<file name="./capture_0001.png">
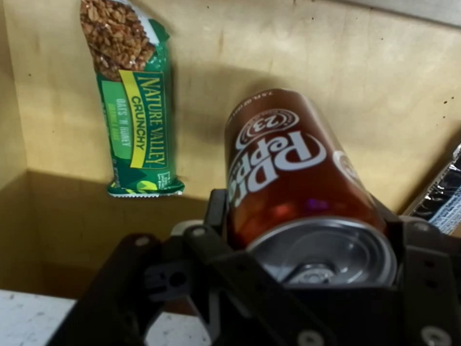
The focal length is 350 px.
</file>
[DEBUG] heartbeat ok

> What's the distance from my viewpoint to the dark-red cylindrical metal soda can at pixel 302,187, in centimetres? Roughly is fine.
The camera is 13 centimeters from the dark-red cylindrical metal soda can at pixel 302,187.
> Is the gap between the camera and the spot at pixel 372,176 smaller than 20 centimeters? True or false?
false
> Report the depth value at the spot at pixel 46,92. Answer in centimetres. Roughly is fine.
23 centimeters from the camera.
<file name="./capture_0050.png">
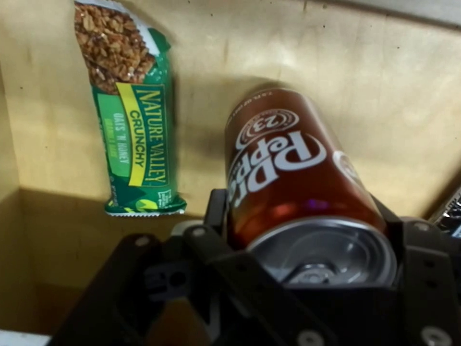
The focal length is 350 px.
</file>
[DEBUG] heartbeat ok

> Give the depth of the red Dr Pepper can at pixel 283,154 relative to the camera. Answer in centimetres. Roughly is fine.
The depth is 14 centimeters.
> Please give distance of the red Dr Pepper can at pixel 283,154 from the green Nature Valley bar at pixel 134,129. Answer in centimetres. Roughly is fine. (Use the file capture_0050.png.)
About 9 centimeters apart.
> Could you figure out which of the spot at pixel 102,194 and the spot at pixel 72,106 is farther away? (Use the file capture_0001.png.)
Farther: the spot at pixel 102,194
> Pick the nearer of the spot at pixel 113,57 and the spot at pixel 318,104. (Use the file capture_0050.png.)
Looks like the spot at pixel 113,57.
